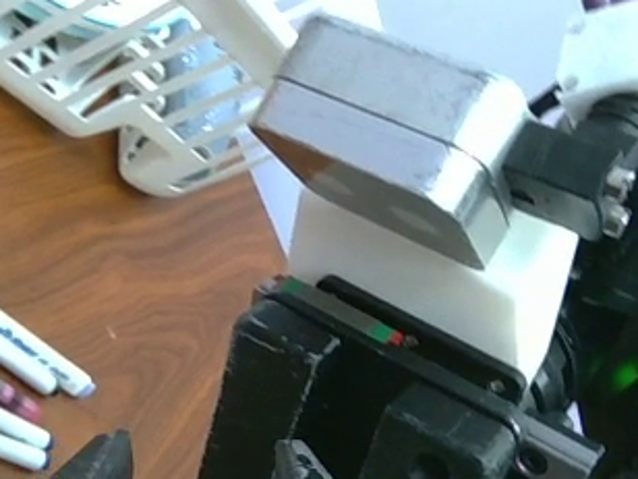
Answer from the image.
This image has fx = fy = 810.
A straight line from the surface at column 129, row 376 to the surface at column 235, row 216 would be 22.0 centimeters long.
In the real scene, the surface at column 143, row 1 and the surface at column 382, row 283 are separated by 32.1 centimeters, point to point.
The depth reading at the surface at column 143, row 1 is 44.3 centimeters.
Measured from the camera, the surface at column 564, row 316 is 22.6 centimeters away.
